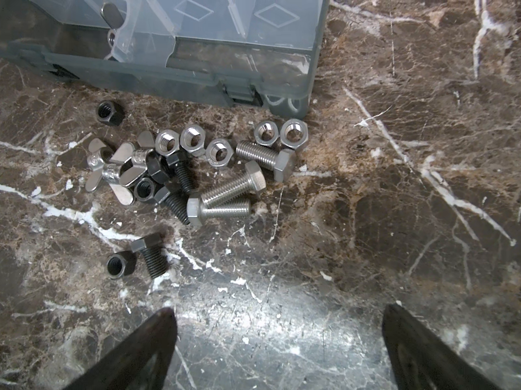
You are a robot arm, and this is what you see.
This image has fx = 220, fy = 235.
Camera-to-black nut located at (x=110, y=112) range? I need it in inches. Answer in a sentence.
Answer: The estimated depth of the black nut located at (x=110, y=112) from the camera is 8.4 inches.
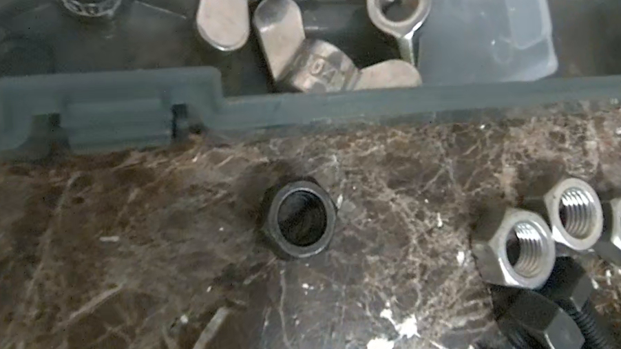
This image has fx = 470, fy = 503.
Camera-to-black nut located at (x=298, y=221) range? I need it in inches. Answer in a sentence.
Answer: The estimated depth of the black nut located at (x=298, y=221) from the camera is 5.4 inches.
